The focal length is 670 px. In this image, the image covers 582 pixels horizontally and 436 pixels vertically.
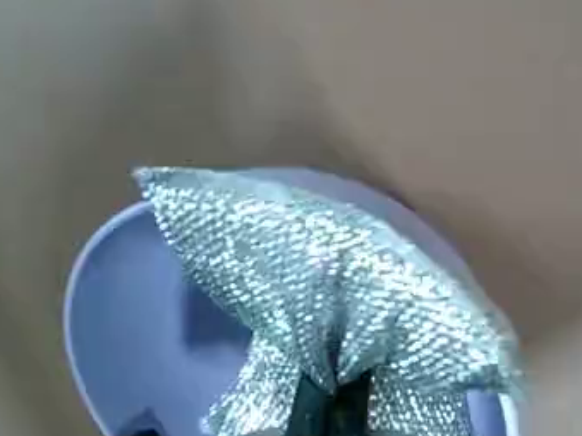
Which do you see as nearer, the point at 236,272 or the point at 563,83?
the point at 236,272

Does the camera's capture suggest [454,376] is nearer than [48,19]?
Yes

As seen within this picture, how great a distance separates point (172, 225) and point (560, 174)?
110 millimetres

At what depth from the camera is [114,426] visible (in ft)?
0.782

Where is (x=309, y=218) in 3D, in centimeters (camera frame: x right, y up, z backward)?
(0.4, 0.0, -13.5)

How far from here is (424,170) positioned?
20.3 cm

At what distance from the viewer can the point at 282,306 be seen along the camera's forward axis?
0.141m

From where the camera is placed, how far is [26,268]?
1.028 feet

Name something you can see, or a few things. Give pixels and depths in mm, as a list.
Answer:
- silver sponge cloth (340, 282): 136 mm

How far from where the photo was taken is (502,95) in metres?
0.181

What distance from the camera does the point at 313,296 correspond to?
138mm

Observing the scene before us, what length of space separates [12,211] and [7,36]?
0.260 feet

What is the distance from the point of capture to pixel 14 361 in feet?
1.150

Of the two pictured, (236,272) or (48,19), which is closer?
(236,272)

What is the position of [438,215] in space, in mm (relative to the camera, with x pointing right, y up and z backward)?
(47, 1, -208)

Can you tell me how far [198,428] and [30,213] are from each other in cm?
11.9

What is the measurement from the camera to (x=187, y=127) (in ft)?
0.779

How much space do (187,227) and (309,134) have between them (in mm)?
82
